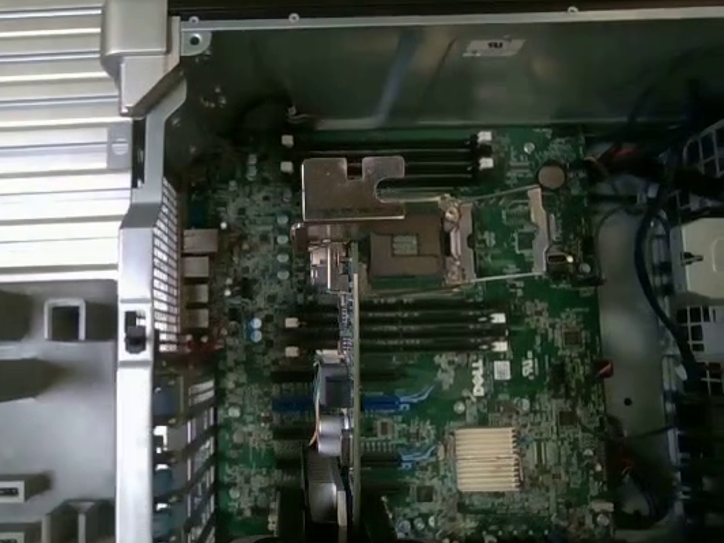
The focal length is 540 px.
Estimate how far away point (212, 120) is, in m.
0.372
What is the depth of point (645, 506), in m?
0.382
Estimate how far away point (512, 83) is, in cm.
34.7
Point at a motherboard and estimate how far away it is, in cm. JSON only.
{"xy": [483, 366], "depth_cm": 39.4}
